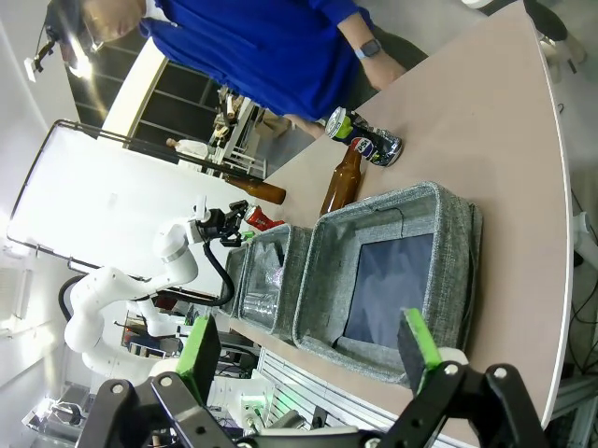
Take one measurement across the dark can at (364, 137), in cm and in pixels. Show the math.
Real size: about 13.3 cm
Opposite edges: (330, 118), (398, 157)
Apparent size = sqrt((398 - 330)^2 + (157 - 118)^2) = 78 px
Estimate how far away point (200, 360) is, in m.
0.111
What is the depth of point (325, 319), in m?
0.568
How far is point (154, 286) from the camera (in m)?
0.941
